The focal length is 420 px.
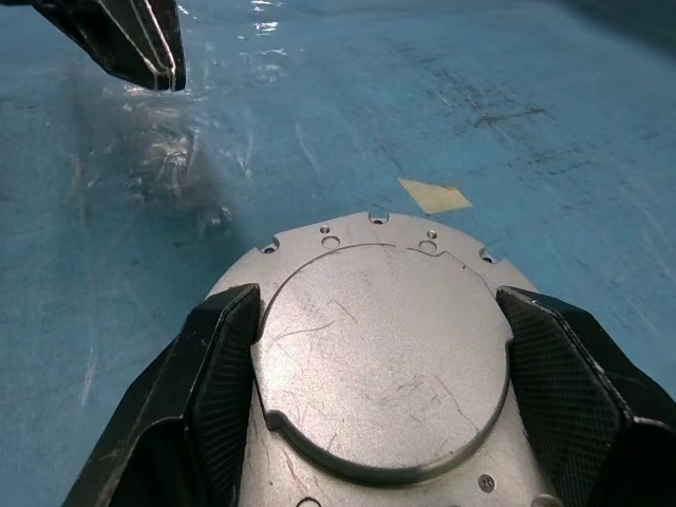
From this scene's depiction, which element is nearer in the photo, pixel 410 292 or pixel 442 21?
pixel 410 292

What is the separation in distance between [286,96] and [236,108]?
0.106ft

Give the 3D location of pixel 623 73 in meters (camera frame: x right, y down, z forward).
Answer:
(0.213, -0.134, 0.300)

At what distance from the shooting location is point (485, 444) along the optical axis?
80mm

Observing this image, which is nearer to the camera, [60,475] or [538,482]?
[538,482]

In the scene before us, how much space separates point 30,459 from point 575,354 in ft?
0.440

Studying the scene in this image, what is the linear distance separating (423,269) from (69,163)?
0.182 metres

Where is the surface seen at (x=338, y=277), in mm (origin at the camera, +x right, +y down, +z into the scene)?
(2, 5, 100)

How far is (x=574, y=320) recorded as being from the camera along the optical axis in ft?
0.256

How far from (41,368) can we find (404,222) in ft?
0.391

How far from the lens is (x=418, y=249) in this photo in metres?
0.113

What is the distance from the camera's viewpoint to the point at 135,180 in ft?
0.629

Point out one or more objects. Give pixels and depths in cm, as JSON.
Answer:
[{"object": "lid", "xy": [381, 354], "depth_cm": 8.7}]

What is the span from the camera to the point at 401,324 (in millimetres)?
92

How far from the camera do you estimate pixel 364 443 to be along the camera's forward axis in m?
0.075

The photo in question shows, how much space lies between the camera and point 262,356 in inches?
3.42

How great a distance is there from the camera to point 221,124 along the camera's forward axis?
0.227m

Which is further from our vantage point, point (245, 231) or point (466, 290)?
point (245, 231)
